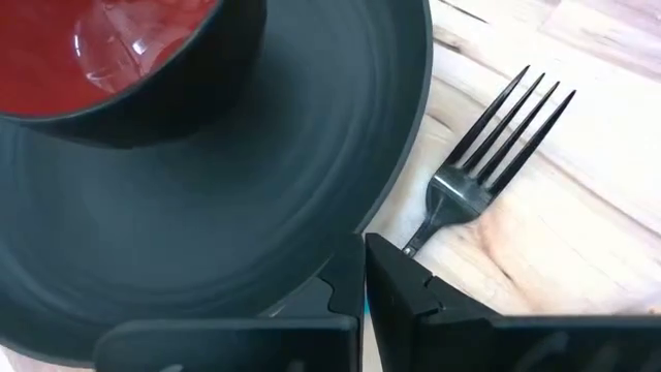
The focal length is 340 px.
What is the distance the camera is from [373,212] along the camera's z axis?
0.432 feet

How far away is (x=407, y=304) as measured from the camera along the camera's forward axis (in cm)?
6.2

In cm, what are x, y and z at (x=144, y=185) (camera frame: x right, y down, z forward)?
(-9.4, -0.1, 16.7)

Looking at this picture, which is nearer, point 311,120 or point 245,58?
point 245,58

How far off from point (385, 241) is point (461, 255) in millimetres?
56

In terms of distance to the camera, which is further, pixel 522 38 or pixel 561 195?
pixel 522 38

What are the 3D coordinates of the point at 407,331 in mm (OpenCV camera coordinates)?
(14, 27, 63)

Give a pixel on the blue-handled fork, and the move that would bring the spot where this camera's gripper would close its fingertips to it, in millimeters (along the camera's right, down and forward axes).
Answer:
[485,146], offset (56, -37, 35)

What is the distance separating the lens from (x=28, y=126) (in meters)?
0.104

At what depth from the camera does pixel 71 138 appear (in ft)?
0.372

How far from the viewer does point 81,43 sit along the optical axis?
0.458 ft

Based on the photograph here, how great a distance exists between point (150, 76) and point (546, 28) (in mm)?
171

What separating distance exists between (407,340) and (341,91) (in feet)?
0.407

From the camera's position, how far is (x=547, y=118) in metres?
0.145

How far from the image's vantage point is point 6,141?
0.597 feet

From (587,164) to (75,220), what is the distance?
0.238 metres

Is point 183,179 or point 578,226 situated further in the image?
point 183,179

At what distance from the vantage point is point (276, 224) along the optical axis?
152 mm
